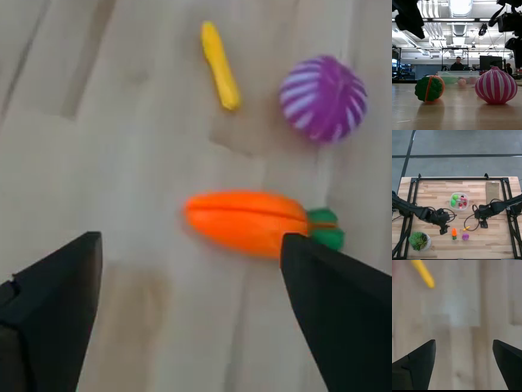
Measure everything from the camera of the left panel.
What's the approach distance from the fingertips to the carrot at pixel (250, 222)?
approximately 98 millimeters
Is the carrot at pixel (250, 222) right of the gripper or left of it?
right
